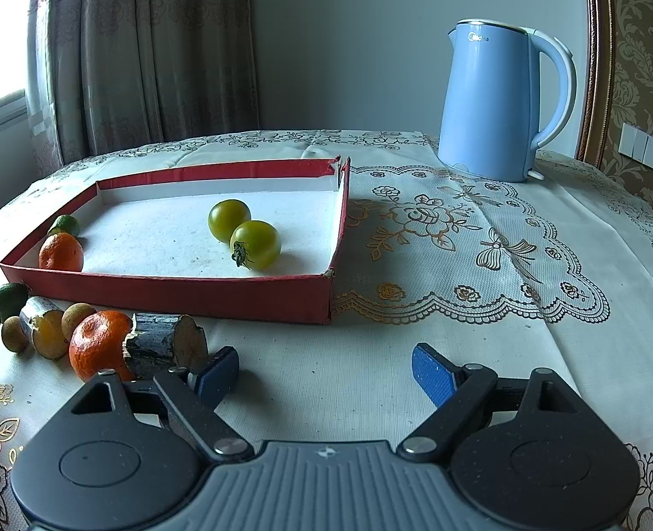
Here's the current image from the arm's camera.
Query: How much more distant from the viewpoint is the blue kettle at (497, 104) than the tray at (165, 293)?
[1] 500 millimeters [2] 298 millimeters [3] 178 millimeters
Result: [3]
Query: Is the dark chunk at (165, 345) more distant from the camera than 180 millimeters?
[1] No [2] Yes
Result: [1]
Query: What is the distance between the camera and the spot at pixel (473, 320)?
[1] 87 millimeters [2] 181 millimeters
Result: [2]
Query: Does the camera see the spot at pixel (68, 381) at a greater distance than the spot at pixel (572, 100)?
[1] Yes [2] No
Result: [2]
